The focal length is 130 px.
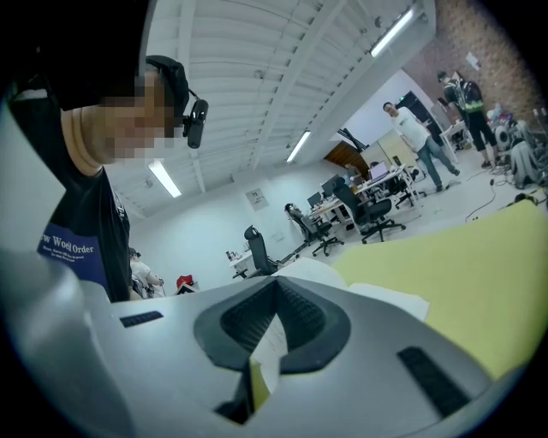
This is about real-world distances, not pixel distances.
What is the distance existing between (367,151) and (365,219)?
4.668 metres

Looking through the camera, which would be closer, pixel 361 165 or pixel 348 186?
pixel 348 186

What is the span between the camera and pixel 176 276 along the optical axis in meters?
2.459

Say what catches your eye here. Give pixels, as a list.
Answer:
- book (376,295)

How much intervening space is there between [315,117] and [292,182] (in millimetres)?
2143

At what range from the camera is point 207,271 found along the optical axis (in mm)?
2757

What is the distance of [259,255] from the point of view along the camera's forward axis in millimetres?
1648

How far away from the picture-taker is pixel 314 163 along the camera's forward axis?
5060 millimetres

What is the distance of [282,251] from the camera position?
346.5 cm

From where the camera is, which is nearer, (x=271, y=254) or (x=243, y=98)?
(x=243, y=98)

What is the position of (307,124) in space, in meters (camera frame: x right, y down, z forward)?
(0.928, -2.527, 3.116)

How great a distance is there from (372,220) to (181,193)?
4.190m

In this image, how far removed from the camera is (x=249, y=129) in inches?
93.98

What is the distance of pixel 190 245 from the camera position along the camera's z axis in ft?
9.155

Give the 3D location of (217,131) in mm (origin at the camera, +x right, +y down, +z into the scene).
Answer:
(-1050, -1521, 1994)

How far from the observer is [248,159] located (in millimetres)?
3460

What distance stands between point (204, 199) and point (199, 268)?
1779 millimetres

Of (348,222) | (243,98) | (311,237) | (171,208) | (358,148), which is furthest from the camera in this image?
(358,148)
